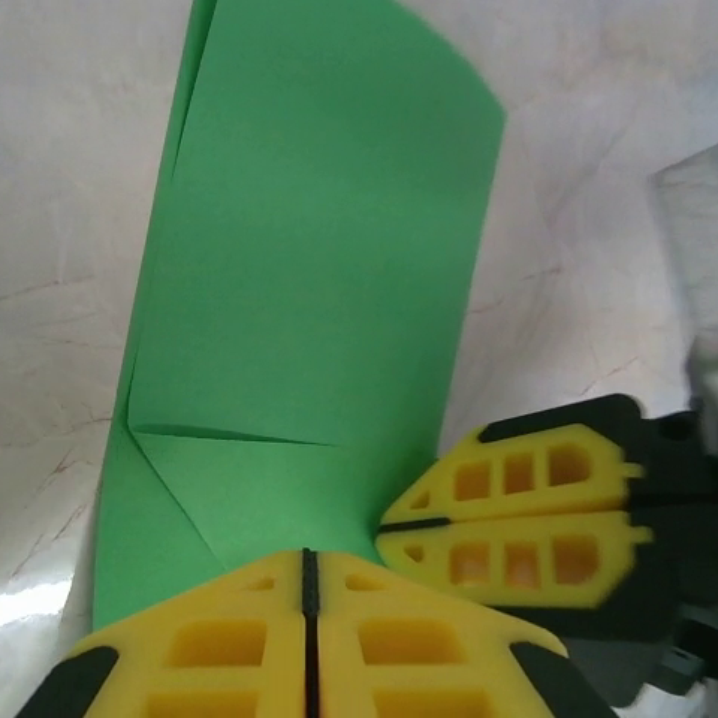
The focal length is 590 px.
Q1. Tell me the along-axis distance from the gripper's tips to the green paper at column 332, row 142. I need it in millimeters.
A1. 74 mm

